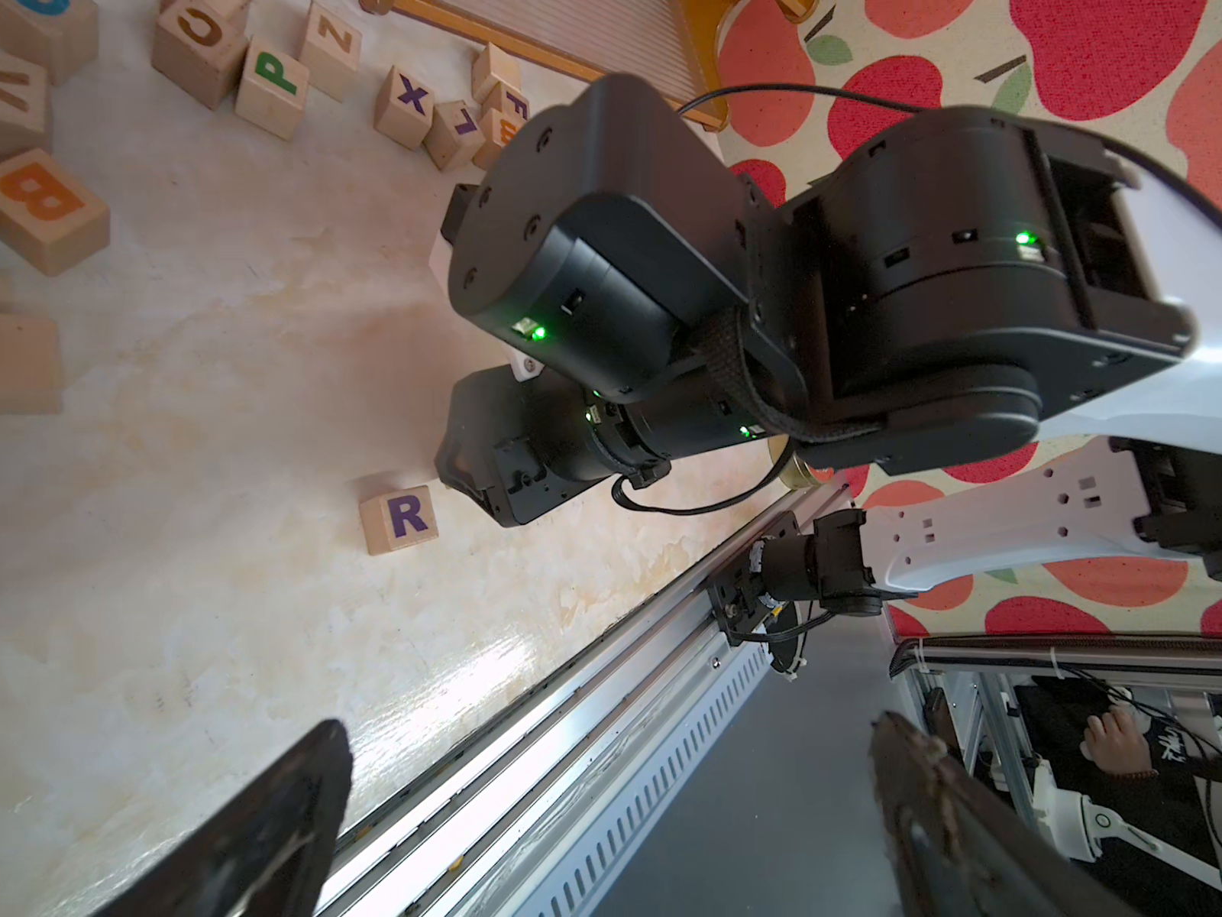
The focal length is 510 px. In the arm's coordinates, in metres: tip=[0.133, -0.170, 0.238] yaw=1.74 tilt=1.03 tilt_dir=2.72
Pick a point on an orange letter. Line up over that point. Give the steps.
Orange letter: pixel (27, 186)
Where the gripper would land: (286, 673)
Offset right in the image ≈ -0.128 m
Offset up in the image ≈ 0.176 m
Image right, in the arm's axes = (cos(yaw), sin(yaw)) = (cos(1.74), sin(1.74)) = (-0.168, 0.986)
Image up, in the arm's axes = (-sin(yaw), cos(yaw)) = (-0.986, -0.168)
Move = offset right × image right + offset up × image up = -0.128 × (-0.168, 0.986) + 0.176 × (-0.986, -0.168) = (-0.152, -0.156) m
New position = tip + move = (0.133, -0.170) + (-0.152, -0.156) = (-0.019, -0.326) m
Length of the move = √((-0.152)² + (-0.156)²) = 0.218 m
Lined up before the move (within 0.02 m)? 0.218 ≥ 0.02, so no
